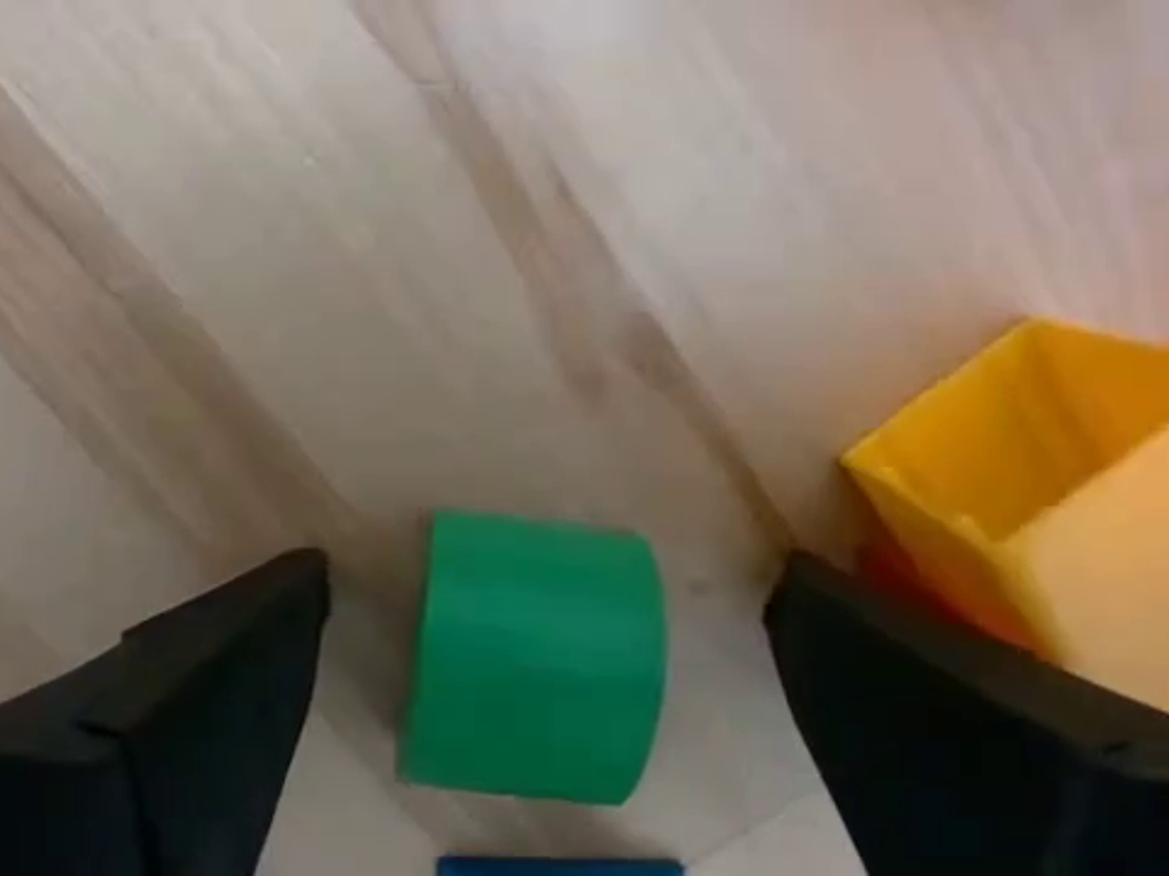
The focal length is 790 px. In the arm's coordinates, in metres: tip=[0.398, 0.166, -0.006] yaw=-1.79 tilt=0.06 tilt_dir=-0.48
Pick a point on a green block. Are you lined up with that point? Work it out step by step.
Green block: at (537, 655)
Spot straight below the gripper: (552, 575)
Offset right in the picture ≈ -0.004 m
Offset up in the picture ≈ 0.001 m
Picture right, in the arm's axes = (cos(yaw), sin(yaw)) = (cos(-1.79), sin(-1.79)) = (-0.217, -0.976)
Picture up, in the arm's axes = (-sin(yaw), cos(yaw)) = (0.976, -0.217)
Move = offset right × picture right + offset up × picture up = -0.004 × (-0.217, -0.976) + 0.001 × (0.976, -0.217) = (0.002, 0.004) m
Target = tip + move = (0.398, 0.166) + (0.002, 0.004) = (0.400, 0.170) m
Length of the move = √(0.002² + 0.004²) = 0.004 m
Lined up (within 0.02 m)? 0.004 < 0.02, so yes
